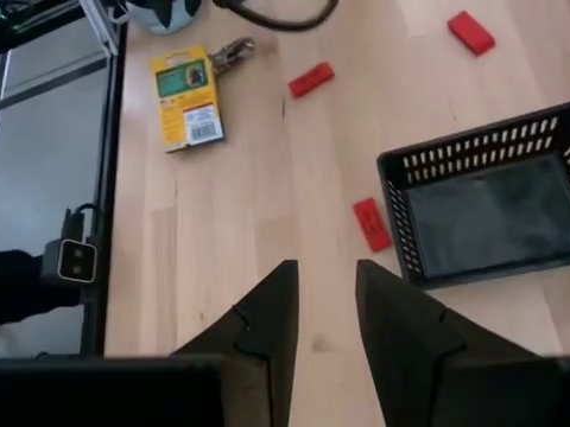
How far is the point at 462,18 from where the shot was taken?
1.224 feet

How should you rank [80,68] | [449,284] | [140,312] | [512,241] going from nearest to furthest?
[449,284], [512,241], [140,312], [80,68]

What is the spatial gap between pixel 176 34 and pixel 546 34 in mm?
440

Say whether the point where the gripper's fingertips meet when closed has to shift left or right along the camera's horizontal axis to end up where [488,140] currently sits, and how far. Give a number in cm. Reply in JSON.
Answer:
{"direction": "right", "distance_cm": 14.5}

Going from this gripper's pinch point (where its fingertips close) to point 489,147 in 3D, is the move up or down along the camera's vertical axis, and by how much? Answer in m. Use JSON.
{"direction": "up", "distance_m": 0.070}

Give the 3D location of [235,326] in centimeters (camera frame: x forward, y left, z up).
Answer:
(6.8, 0.9, -2.0)

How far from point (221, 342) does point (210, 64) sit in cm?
44.5

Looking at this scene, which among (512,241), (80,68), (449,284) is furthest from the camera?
(80,68)

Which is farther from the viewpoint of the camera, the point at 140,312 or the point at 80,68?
the point at 80,68

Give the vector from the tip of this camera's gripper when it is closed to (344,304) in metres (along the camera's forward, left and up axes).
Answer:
(0.225, -0.039, -0.061)

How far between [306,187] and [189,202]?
138 millimetres

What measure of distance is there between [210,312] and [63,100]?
204.4 cm

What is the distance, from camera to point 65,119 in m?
1.938

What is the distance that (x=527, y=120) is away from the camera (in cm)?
27.7

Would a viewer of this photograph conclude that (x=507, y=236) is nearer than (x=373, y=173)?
Yes

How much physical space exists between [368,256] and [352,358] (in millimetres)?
87

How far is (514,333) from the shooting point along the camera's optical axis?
0.925ft

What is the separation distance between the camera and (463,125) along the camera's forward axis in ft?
1.133

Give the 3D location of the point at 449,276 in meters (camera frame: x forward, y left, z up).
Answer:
(0.284, -0.122, -0.047)

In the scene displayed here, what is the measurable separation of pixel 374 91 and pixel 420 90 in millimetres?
45

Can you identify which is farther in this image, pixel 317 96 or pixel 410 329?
pixel 317 96

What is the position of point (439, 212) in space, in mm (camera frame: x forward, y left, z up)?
(326, -133, 1)

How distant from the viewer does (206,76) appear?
446 millimetres

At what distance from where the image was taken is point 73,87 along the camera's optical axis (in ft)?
6.559

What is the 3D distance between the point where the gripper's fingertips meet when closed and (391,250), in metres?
0.241

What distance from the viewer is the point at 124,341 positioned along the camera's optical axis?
16.14 inches

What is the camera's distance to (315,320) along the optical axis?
339mm
